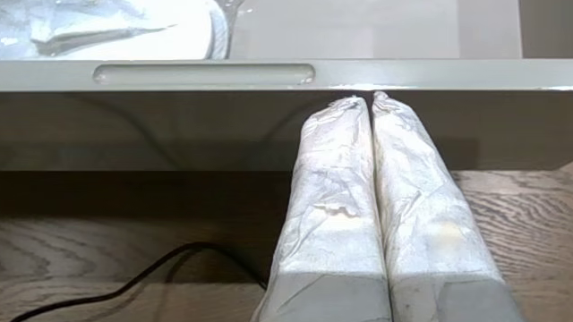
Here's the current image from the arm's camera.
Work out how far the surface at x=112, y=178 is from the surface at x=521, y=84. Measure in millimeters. 744 mm
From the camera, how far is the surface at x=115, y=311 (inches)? 34.7 in
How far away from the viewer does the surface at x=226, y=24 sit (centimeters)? 53.5 cm
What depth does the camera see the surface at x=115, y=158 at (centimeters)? 47.8 cm
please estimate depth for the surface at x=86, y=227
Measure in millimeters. 913 mm
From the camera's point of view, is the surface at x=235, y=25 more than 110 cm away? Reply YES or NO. NO
